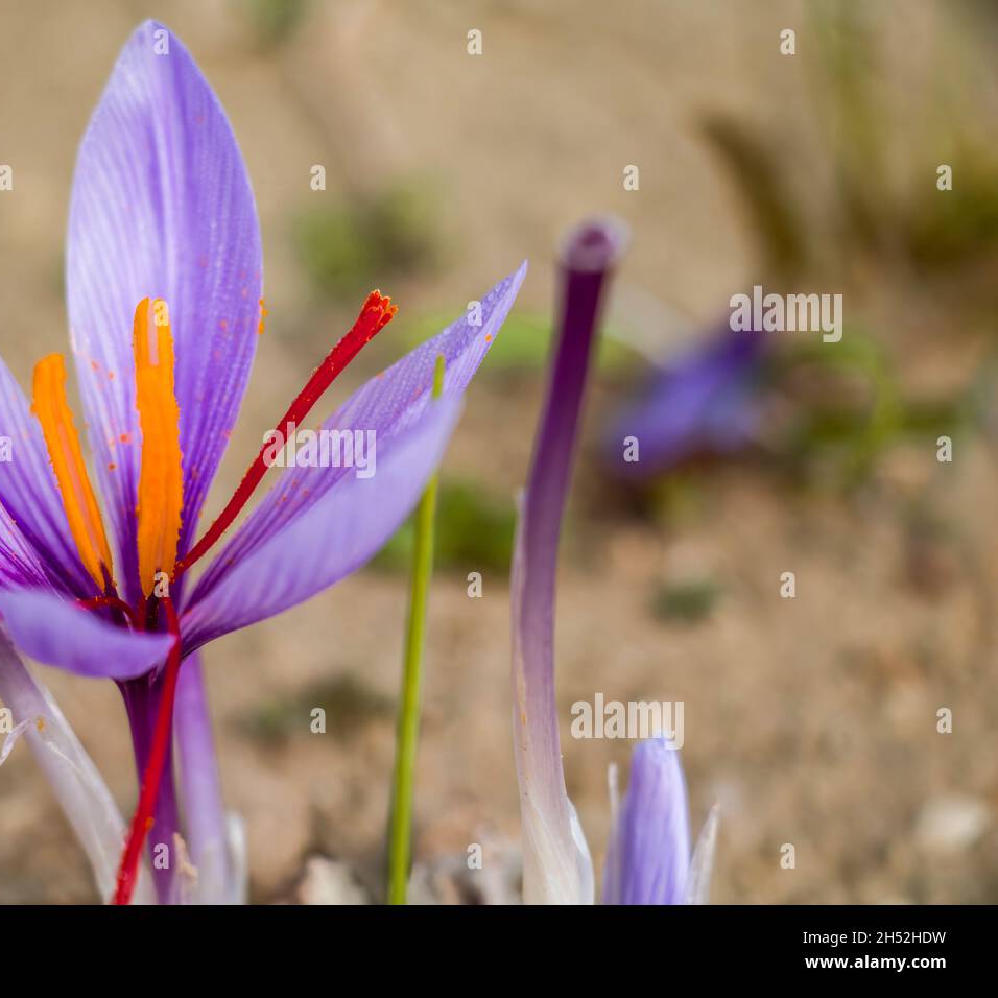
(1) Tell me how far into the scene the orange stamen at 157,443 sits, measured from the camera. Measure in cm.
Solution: 13.7 cm
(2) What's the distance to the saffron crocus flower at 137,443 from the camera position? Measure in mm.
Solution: 150 mm
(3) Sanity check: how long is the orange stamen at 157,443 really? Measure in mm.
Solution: 20 mm
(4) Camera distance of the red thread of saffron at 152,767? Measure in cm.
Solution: 13.1 cm
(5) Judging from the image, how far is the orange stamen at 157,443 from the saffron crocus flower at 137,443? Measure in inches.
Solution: 0.5 in
